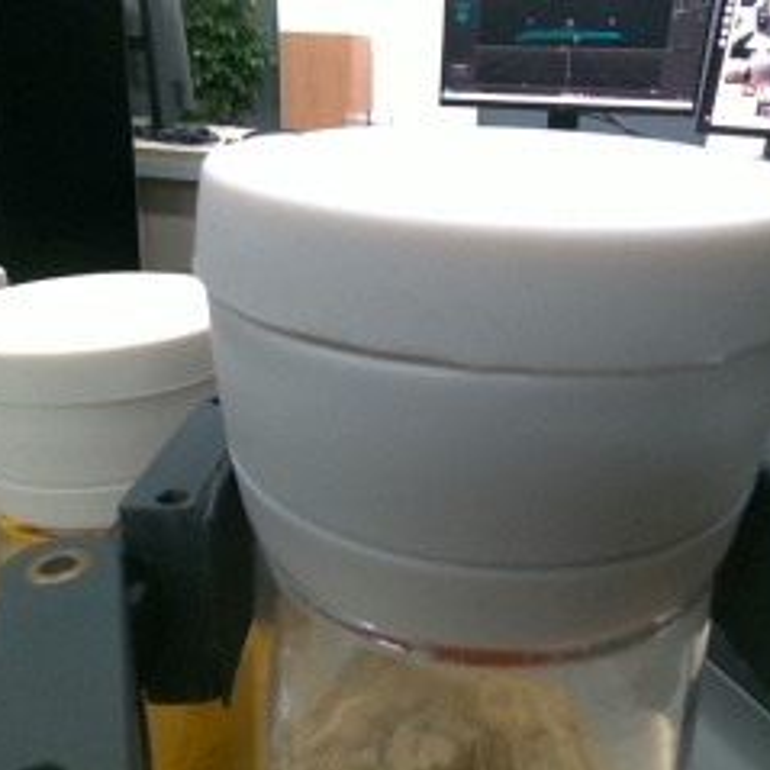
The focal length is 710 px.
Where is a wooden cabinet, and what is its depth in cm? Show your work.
Location: (323, 78)
Edge pixels: (278, 80), (372, 80)
Span in pixels = 372 - 278 = 94 px
Physical span ≈ 52.5 cm
Distance = focal length × physical span / span in pixels = 710 × 52.5 / 94 = 396.5 cm
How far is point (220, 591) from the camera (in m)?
0.075
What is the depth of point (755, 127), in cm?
149.6
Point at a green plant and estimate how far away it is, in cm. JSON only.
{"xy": [227, 56], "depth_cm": 372.5}
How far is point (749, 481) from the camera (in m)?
0.072
